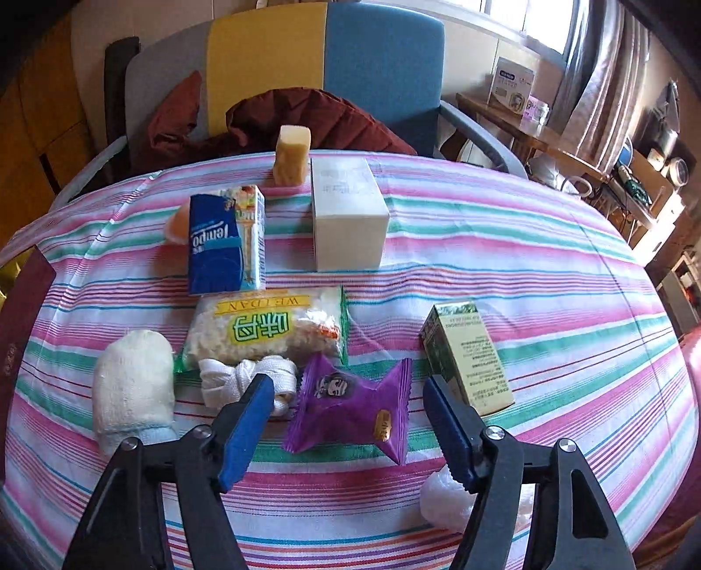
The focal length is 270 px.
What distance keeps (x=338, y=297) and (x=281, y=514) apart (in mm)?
134

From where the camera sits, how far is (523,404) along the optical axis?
14.6 cm

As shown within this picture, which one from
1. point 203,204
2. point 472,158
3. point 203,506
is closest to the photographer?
point 203,506

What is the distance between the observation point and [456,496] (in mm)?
93

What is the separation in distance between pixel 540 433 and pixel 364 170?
9.54 inches

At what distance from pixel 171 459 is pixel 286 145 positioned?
0.26 m

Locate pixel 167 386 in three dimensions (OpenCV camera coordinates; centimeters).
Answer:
(-9.8, 4.3, 11.7)

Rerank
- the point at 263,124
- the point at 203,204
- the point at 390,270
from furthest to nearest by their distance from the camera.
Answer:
the point at 263,124 > the point at 390,270 > the point at 203,204

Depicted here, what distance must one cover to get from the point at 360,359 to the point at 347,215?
0.09 metres

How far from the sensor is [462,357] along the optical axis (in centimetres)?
13.4

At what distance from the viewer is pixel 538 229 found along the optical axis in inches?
10.62

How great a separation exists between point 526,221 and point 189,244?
1.185 ft

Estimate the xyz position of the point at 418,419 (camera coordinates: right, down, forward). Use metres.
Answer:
(0.040, 0.066, 0.142)

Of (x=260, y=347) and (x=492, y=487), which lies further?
(x=260, y=347)

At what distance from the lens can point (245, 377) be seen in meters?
0.12

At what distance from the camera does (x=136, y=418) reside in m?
0.09

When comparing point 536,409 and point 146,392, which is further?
point 536,409

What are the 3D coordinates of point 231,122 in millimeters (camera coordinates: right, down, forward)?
(-232, -364, 406)

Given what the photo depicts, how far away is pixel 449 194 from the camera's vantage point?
0.937 ft

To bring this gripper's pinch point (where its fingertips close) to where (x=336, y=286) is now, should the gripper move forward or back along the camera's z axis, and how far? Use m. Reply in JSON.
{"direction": "forward", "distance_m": 0.049}

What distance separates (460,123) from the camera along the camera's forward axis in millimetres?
580

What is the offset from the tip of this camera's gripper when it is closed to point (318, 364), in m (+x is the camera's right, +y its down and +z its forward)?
(-0.017, -0.006, 0.010)

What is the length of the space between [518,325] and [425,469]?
0.14 meters

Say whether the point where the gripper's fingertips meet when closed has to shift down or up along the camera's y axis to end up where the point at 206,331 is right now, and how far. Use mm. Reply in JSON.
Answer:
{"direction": "up", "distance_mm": 22}

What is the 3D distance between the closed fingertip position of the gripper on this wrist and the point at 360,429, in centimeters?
2.6

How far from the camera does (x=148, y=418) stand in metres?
0.10

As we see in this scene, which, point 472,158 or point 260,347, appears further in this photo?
point 472,158
